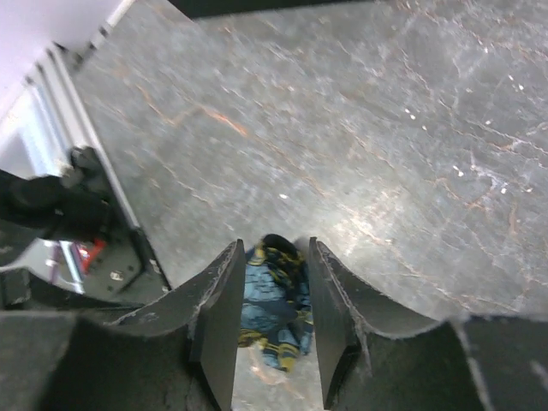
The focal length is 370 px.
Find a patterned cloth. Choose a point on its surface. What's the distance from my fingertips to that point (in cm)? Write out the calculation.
Where the fingertips would meet: pixel (275, 248), depth ≈ 15.0 cm
Patterned cloth: pixel (275, 308), depth ≈ 26.3 cm
Forward = object depth − fingertip depth = 26.3 − 15.0 = 11.3 cm
Right of the fingertips ≈ -0.2 cm
Down from the fingertips ≈ 5.6 cm
Straight-line distance = √(forward² + right² + down²) = √(11.3² + (-0.2)² + 5.6²) = 12.6 cm
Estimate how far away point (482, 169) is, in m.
0.275
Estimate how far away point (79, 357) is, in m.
0.033
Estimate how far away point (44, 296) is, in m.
0.228
